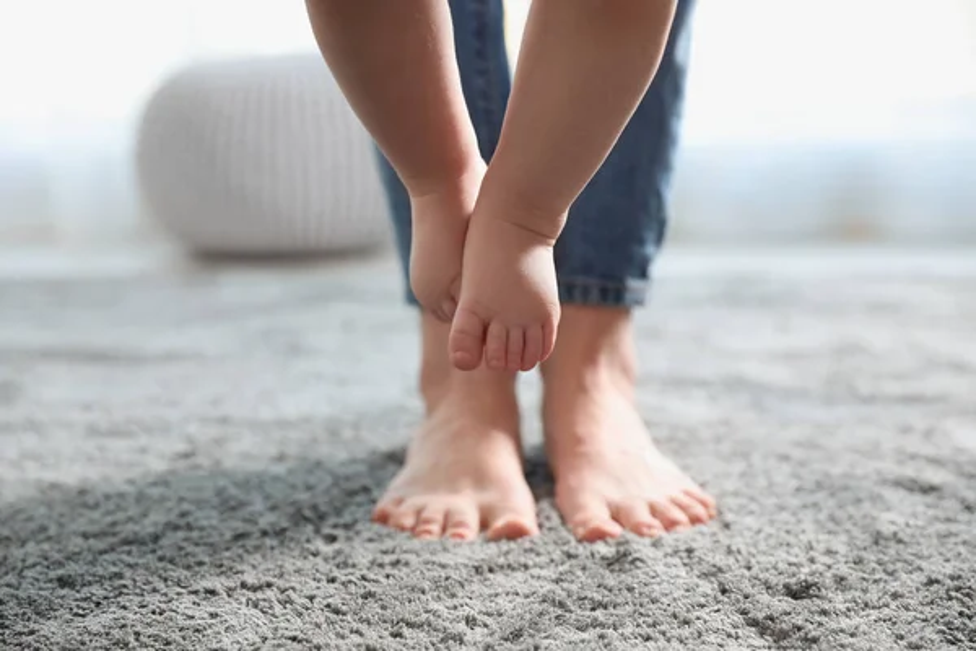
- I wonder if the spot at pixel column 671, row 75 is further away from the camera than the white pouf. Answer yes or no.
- No
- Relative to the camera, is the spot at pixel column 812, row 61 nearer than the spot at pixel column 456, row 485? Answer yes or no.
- No
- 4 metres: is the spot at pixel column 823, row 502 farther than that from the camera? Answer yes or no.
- No
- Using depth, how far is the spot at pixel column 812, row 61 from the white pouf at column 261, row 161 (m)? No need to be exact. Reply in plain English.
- It comes to 1.0 metres.
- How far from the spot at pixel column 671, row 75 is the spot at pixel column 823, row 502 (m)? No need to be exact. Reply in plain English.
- Roughly 0.4 metres in a straight line.
